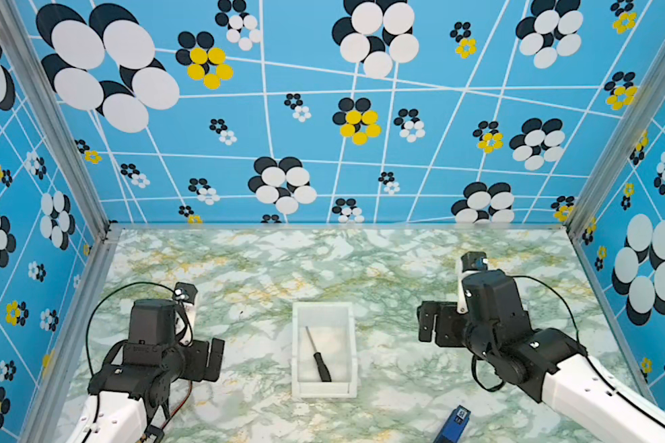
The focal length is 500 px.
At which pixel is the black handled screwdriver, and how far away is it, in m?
(325, 373), 0.957 m
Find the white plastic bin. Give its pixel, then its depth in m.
(332, 326), 1.040 m
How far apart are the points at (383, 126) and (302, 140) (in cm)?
17.9
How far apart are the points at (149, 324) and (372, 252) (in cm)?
65.4
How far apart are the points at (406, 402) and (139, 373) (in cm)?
53.3
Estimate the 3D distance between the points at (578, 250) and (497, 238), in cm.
22.5
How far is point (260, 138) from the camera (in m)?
1.09
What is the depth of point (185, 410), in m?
0.93
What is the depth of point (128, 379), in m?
0.59
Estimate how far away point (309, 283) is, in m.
1.11
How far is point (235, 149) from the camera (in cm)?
109.9
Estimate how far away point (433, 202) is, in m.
1.22
